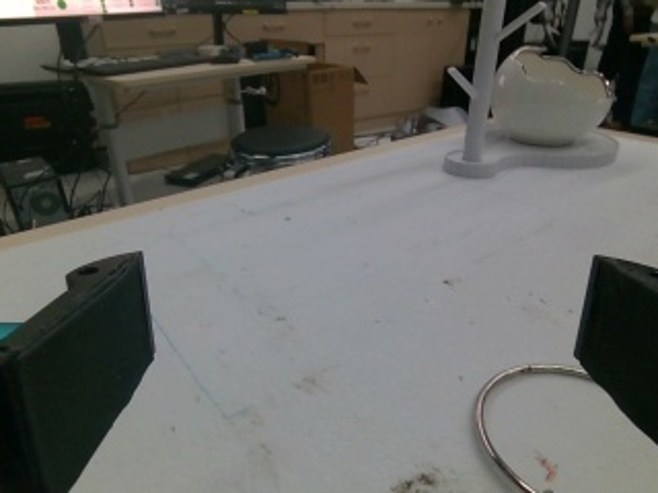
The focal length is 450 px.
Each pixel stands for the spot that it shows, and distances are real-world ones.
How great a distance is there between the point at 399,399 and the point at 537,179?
361mm

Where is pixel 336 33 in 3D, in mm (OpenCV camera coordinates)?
(41, -1255, 2624)

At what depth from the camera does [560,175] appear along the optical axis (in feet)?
1.610

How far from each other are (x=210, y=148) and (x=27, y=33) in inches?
52.14

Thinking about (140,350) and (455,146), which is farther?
(455,146)

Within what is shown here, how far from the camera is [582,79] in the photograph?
0.560 metres

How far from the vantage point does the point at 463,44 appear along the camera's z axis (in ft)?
10.639

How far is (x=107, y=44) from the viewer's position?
2058 millimetres

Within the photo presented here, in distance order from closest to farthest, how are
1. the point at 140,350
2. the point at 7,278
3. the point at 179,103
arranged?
the point at 140,350
the point at 7,278
the point at 179,103

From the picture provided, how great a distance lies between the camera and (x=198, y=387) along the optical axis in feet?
0.720

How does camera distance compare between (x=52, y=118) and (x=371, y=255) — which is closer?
(x=371, y=255)

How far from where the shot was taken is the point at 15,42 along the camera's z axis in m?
2.404

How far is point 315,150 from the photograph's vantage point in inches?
51.83

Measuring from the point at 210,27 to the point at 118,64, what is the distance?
3.167ft

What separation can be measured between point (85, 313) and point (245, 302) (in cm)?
22.5

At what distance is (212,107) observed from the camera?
6.840ft

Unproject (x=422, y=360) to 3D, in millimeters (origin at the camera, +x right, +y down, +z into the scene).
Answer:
(49, 60, 237)
